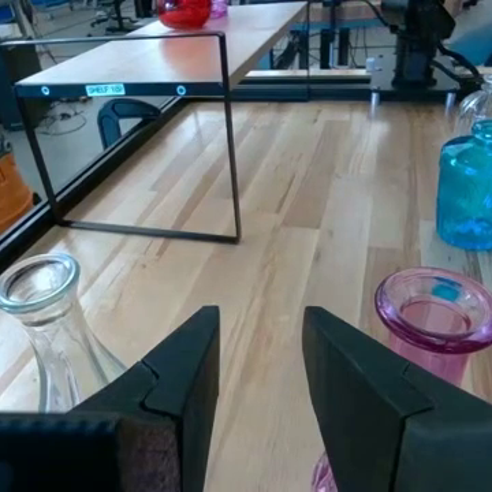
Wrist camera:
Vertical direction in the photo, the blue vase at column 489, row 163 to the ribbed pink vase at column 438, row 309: down.
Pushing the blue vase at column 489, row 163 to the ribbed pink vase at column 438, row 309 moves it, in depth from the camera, closer
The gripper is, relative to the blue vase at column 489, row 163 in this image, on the left.
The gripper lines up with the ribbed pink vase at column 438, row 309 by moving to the right.
